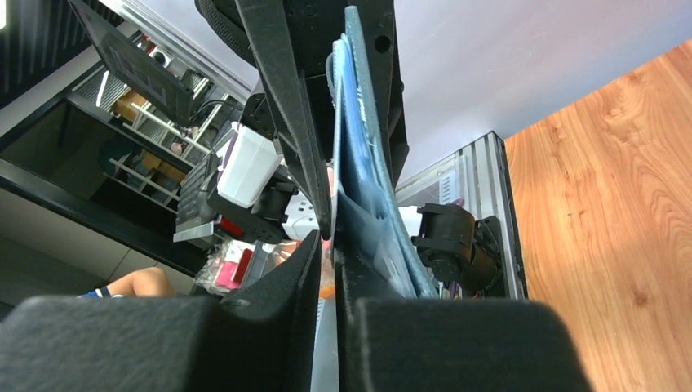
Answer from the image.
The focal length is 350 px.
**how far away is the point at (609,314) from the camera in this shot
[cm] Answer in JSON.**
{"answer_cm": 37.4}

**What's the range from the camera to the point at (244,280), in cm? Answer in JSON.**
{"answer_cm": 357.8}

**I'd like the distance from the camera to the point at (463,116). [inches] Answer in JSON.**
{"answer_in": 27.1}

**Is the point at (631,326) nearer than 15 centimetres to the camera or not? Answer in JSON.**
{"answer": false}

